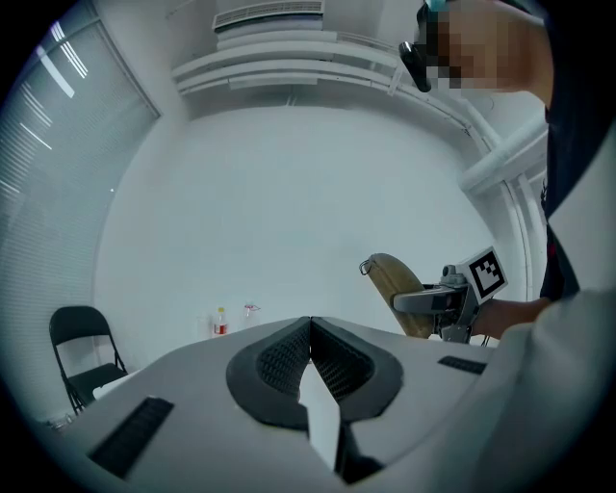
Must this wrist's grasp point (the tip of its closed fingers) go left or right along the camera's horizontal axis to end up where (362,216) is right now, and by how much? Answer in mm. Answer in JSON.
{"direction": "right", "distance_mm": 294}

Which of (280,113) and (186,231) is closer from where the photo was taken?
(186,231)

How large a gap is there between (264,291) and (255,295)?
49mm

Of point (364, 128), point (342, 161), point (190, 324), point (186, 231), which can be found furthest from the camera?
point (364, 128)

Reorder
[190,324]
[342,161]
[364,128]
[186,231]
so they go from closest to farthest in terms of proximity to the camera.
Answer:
[190,324] → [186,231] → [342,161] → [364,128]

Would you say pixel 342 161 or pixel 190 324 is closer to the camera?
pixel 190 324

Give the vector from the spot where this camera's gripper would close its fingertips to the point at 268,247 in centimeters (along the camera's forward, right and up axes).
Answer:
(62.4, -22.4, 4.5)

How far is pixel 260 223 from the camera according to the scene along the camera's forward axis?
76.2 centimetres

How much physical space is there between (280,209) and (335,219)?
0.309m

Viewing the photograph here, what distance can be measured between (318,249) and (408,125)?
1.628m

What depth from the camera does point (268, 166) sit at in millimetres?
853

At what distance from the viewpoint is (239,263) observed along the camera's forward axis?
708 millimetres

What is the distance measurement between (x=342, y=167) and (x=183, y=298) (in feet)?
4.099

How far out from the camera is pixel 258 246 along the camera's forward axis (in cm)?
73.3

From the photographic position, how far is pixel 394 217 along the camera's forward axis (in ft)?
2.643

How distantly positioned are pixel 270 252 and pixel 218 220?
1.236 ft

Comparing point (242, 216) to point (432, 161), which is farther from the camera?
point (432, 161)

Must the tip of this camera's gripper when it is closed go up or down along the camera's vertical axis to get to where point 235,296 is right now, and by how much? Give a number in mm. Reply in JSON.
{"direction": "down", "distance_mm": 200}

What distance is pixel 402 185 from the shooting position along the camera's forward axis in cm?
86.6

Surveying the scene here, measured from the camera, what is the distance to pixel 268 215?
775 mm

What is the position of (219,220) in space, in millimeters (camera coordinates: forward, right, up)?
(756, -520, 152)

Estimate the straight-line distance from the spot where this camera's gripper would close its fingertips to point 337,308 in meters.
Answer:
0.643

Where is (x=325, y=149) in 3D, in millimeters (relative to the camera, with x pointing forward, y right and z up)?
(903, 112, 676)

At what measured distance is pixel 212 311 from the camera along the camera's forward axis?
637 millimetres

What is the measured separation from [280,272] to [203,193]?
0.729 metres

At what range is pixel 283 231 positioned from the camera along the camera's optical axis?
758mm

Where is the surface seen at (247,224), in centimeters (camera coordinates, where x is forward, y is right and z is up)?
(75.7, -34.0, 11.8)
